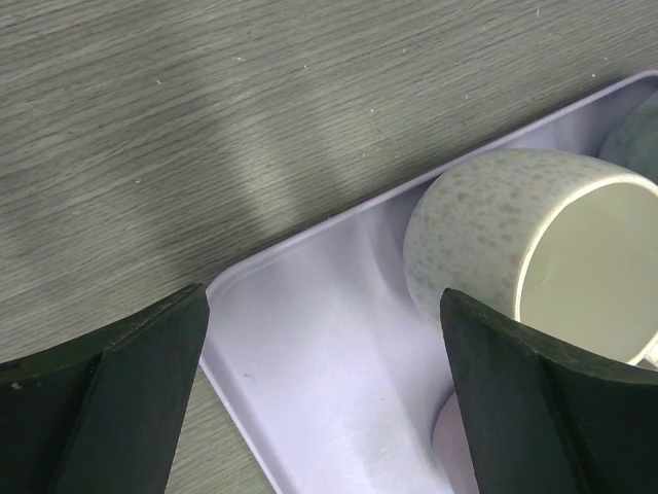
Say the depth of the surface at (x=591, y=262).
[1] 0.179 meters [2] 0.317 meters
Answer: 1
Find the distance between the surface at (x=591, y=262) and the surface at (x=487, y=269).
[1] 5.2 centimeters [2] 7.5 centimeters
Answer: 2
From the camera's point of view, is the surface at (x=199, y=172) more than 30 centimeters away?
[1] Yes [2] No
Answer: 2
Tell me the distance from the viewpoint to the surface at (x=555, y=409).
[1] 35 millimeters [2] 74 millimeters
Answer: 2
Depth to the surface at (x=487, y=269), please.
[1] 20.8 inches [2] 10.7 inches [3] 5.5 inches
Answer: 3
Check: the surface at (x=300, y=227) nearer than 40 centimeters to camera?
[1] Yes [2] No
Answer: 1
